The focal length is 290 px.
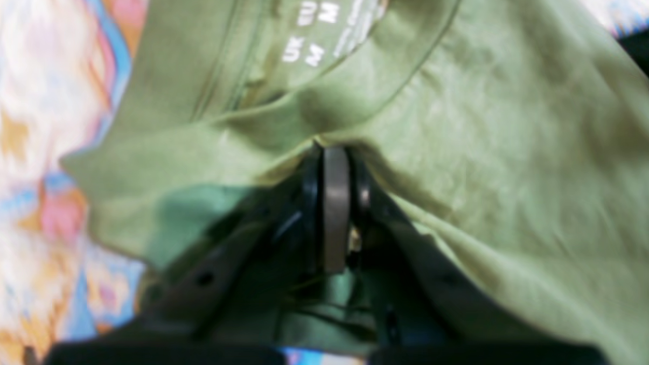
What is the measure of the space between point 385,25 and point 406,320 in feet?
0.368

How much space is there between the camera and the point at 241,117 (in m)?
0.106

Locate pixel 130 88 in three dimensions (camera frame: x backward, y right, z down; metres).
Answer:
(-0.097, -0.063, -0.031)

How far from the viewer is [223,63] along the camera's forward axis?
10.5 cm

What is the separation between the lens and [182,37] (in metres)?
0.101

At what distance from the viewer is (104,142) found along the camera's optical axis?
96 millimetres

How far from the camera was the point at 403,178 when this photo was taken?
125 mm

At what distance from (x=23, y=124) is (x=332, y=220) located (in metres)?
0.096

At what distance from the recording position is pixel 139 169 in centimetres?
10.0

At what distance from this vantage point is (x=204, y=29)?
10.3 cm

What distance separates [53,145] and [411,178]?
126 mm

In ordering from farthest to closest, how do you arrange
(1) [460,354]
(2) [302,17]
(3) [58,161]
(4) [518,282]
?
(4) [518,282], (2) [302,17], (3) [58,161], (1) [460,354]

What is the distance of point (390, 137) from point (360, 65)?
1.25 inches

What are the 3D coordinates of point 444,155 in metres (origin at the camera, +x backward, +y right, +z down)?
(-0.130, 0.054, -0.012)

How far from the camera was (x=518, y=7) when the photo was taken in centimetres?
13.9

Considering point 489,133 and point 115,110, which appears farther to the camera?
point 489,133

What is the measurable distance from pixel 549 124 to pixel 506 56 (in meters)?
0.041

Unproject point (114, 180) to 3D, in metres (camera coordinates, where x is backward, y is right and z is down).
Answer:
(-0.098, -0.069, -0.001)

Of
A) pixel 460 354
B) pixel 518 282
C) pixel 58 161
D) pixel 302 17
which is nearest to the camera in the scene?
pixel 460 354

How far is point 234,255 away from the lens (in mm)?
69

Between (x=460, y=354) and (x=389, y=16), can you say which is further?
(x=389, y=16)

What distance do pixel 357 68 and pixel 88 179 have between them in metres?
0.102

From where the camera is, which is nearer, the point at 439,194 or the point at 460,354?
the point at 460,354
